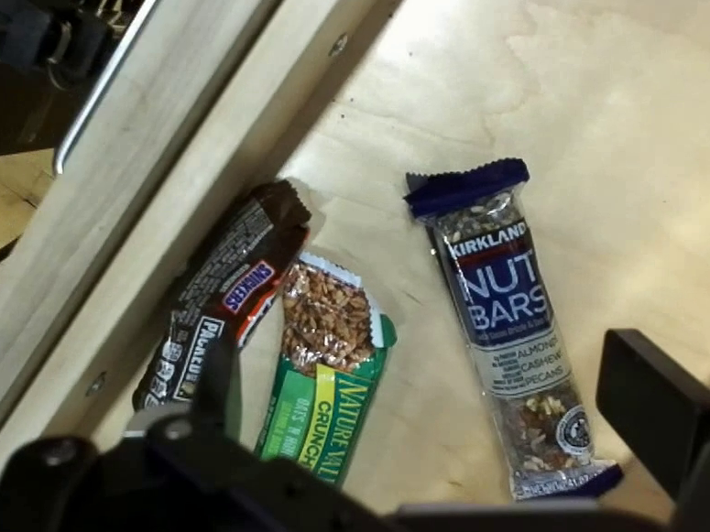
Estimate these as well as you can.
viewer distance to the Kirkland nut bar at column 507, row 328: 268 millimeters.
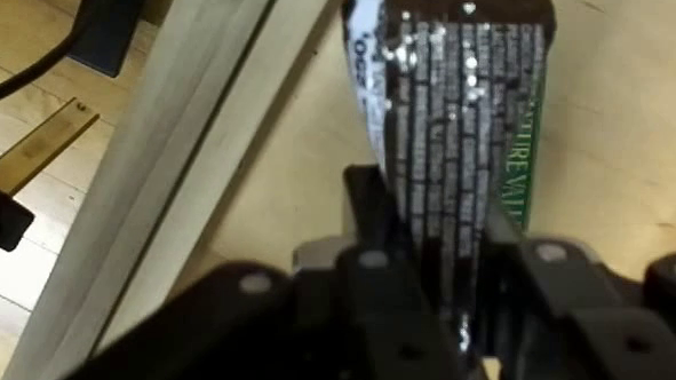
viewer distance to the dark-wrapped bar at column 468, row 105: 136 millimeters.
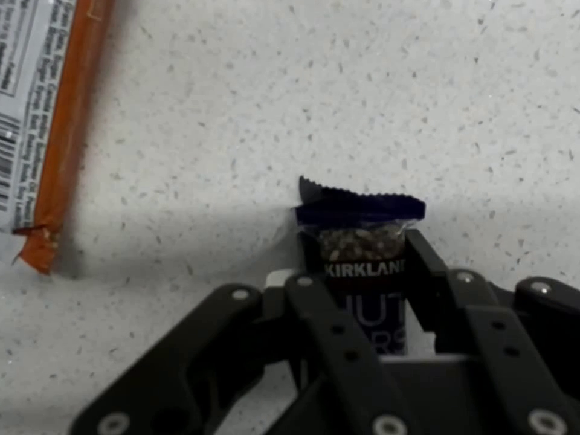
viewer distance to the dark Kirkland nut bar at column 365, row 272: 152 millimeters.
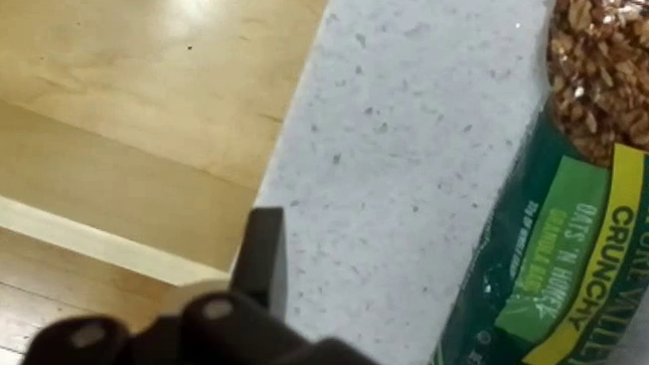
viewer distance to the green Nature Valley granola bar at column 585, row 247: 188 millimeters.
